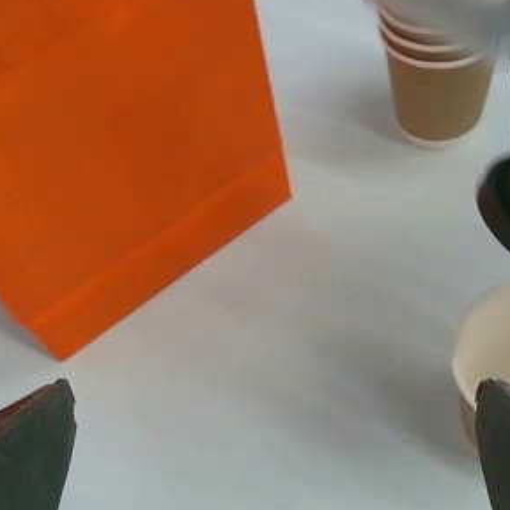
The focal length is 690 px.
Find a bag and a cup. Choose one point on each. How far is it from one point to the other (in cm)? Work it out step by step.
Bag: at (45, 54), depth ≈ 31.6 cm
Cup: at (438, 94), depth ≈ 47.4 cm
Offset across the image ≈ 21.9 cm
Depth offset = 47.4 − 31.6 = 15.8 cm
Straight-line distance = √(offset across the image² + depth offset²) = √(21.9² + 15.8²) = 27.0 cm
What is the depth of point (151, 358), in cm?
47.0
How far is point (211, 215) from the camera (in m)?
0.475
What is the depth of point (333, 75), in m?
0.587
